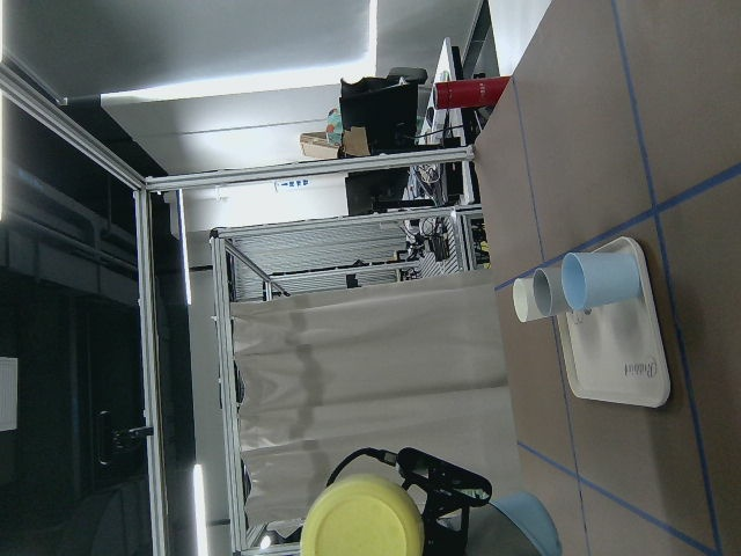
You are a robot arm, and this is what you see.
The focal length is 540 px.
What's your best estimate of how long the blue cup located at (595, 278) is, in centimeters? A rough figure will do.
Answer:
10 centimeters.
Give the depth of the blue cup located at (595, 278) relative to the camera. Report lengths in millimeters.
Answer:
661 millimeters.
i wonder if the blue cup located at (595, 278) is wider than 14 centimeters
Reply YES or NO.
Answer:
NO.
